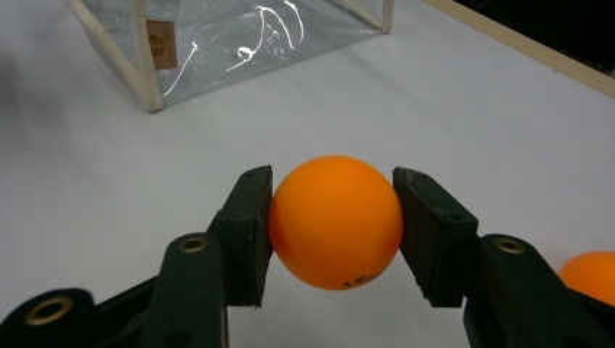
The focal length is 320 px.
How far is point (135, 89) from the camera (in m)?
0.23
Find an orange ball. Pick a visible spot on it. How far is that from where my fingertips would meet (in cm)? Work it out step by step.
Where the fingertips would meet: pixel (331, 191), depth ≈ 11.2 cm
Orange ball: pixel (335, 218), depth ≈ 7.2 cm
Ahead = object depth - fingertip depth = 7.2 - 11.2 = -4.0 cm
Right of the fingertips ≈ -0.2 cm
Down from the fingertips ≈ 0.4 cm
Distance = √(ahead² + right² + down²) = √((-4.0)² + (-0.2)² + 0.4²) = 4.0 cm
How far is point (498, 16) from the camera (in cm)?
171.0
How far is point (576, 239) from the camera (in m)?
0.18
